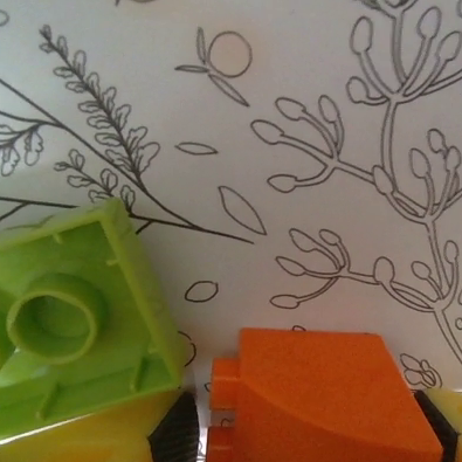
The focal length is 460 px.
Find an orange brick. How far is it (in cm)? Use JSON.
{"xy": [321, 420], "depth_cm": 6.7}
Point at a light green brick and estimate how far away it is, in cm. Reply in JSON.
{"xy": [35, 337], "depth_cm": 7.6}
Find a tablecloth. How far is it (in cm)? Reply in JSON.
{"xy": [303, 80], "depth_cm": 7.5}
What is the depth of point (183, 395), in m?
0.087
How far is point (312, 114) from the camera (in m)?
0.077
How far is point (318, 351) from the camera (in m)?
0.084
